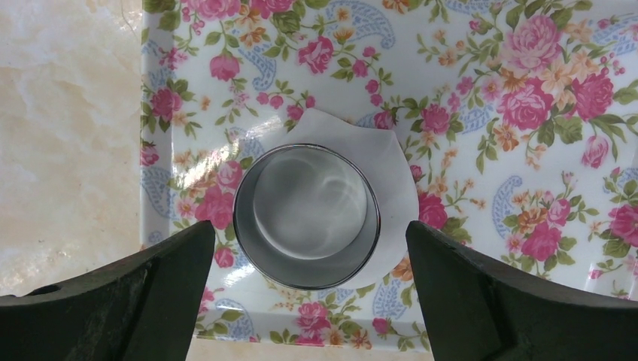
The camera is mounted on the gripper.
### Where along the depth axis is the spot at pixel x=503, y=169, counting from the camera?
19.6 centimetres, roughly.

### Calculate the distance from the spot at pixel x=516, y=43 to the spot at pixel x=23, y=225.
Somewhere around 30.6 centimetres.

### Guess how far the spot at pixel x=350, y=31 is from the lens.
Roughly 17.7 centimetres from the viewpoint.

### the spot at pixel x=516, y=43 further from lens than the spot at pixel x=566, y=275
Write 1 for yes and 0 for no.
0

